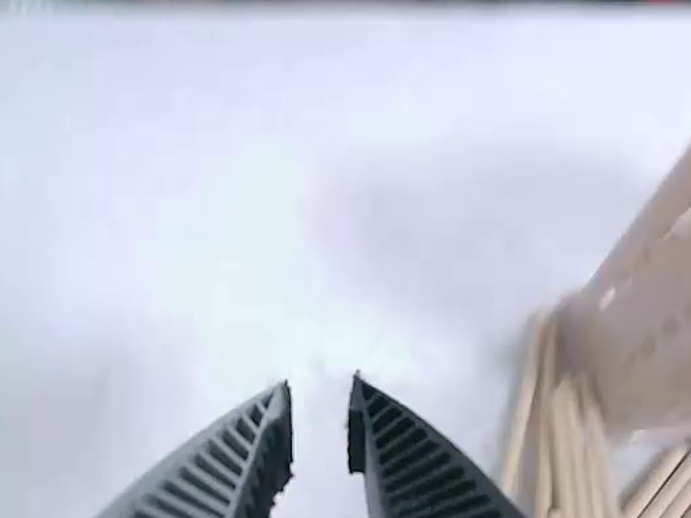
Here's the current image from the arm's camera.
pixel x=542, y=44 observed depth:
37.5 cm
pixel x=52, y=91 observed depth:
36.8 cm
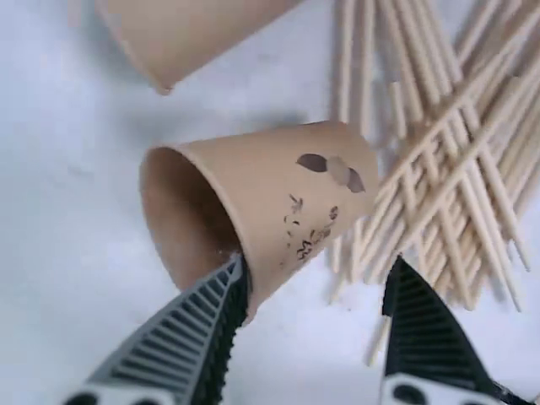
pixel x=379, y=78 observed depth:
19.3 cm
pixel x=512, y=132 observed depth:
20.0 cm
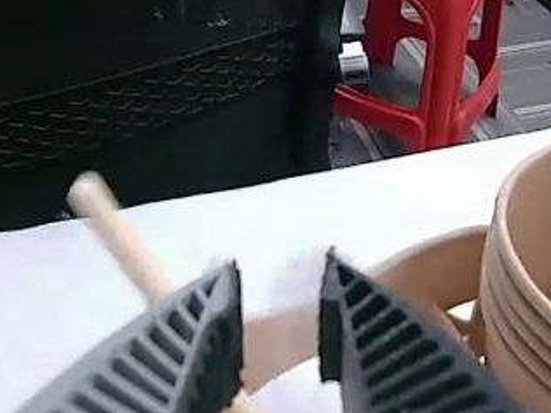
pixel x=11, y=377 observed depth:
36.3 cm
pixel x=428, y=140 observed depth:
152.2 cm
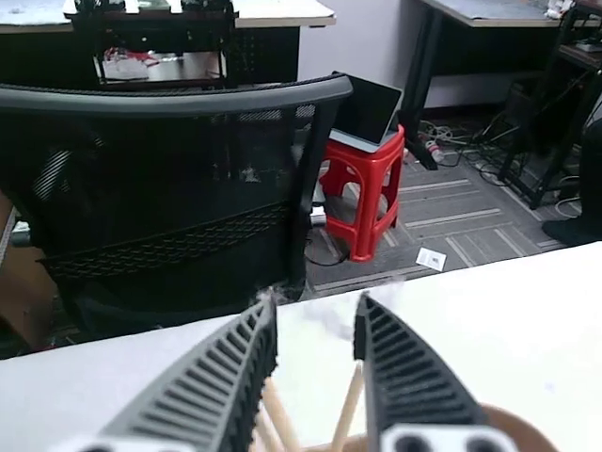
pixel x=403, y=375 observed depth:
9.3 cm
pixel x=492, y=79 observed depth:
235.1 cm
